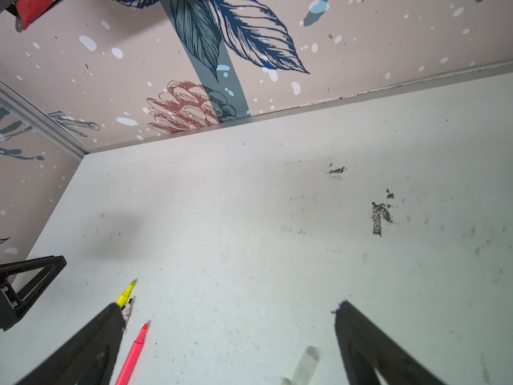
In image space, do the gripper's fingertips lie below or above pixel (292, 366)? above
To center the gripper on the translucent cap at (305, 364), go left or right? right
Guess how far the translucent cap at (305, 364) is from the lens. approximately 25.7 cm
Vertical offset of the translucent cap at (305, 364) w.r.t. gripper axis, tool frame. 20.0 cm down
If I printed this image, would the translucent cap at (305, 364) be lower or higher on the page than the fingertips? lower
